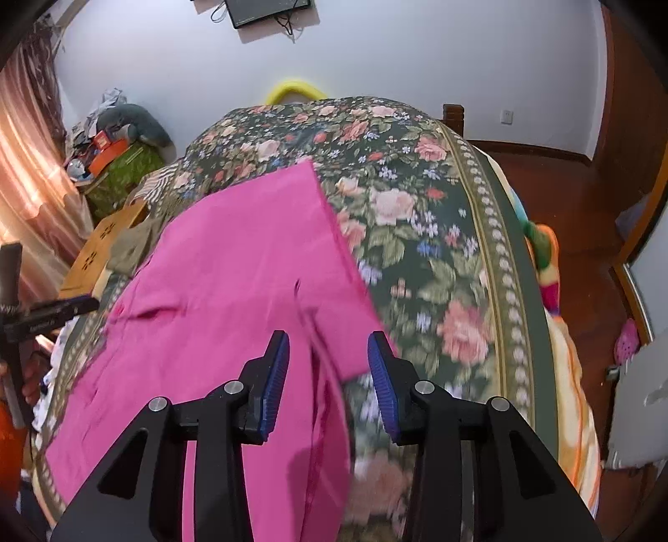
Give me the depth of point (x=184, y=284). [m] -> 0.257 m.
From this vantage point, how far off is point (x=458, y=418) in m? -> 0.058 m.
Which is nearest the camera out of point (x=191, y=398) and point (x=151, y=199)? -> Point (x=191, y=398).
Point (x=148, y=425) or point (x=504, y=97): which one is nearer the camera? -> Point (x=148, y=425).
